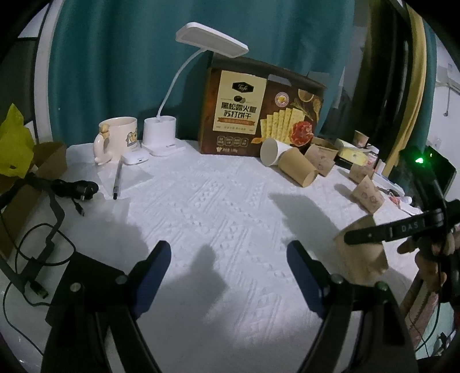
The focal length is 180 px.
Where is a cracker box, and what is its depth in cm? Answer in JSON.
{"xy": [254, 101], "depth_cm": 37.8}
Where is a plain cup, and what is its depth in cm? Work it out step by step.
Pixel: (272, 148)
Endpoints: (268, 166), (279, 141)
Span in the image = √((279 - 268)² + (166 - 141)²) = 27 px
Actual span ≈ 6.8 cm
Distance = focal length × actual span / span in the image = 180 × 6.8 / 27 = 45.3 cm
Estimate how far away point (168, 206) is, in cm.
26.3
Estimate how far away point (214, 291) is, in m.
0.17
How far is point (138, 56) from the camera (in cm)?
30.9
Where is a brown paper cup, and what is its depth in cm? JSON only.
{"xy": [293, 163], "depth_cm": 38.6}
